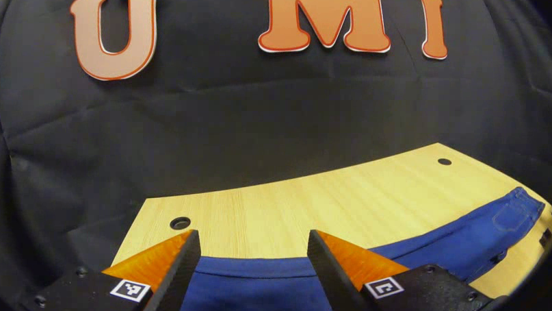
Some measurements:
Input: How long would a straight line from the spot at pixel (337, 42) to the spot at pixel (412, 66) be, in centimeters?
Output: 27.0 cm.
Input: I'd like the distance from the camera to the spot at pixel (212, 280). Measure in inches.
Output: 13.4 in.
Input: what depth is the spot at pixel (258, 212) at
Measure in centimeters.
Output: 54.8 cm.
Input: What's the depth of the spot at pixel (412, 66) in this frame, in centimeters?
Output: 51.7 cm.
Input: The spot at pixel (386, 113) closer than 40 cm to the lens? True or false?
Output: False.
